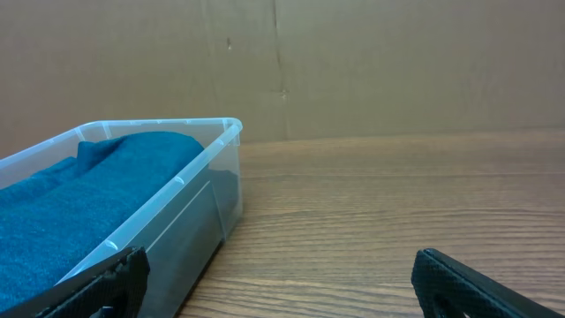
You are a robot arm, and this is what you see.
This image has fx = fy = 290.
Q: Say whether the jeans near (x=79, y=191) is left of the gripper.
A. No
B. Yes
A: B
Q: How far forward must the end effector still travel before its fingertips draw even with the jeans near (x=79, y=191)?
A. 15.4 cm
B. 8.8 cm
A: A
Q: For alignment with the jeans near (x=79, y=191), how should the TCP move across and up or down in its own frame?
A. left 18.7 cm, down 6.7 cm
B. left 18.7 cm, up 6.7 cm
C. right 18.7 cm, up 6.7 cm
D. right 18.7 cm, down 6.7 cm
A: A
